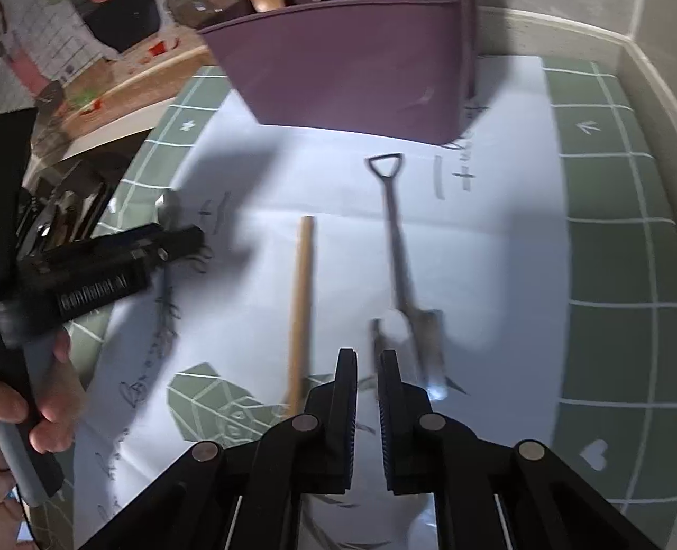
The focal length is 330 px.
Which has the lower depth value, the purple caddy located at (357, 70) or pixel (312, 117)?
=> purple caddy located at (357, 70)
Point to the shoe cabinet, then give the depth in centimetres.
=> not in view
